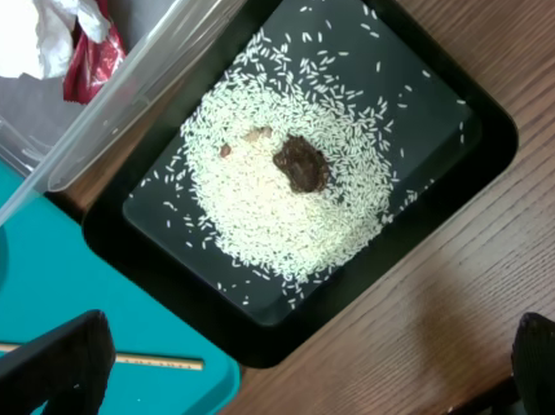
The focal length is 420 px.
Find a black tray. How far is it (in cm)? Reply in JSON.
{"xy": [258, 330], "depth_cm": 36.6}
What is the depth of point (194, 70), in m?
0.30
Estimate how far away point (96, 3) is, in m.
0.26
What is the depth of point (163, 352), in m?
0.39
